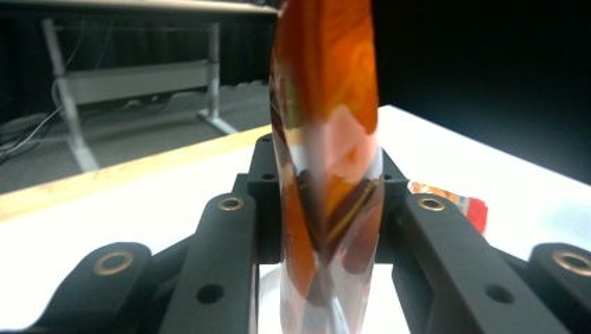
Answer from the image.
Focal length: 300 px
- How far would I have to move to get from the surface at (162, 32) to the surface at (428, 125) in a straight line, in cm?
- Roughly 174.7 centimetres
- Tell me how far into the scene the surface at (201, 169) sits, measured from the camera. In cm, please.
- Roughly 39.0 centimetres
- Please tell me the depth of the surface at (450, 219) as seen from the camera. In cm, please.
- Roughly 7.3 centimetres
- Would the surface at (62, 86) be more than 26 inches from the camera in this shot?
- Yes
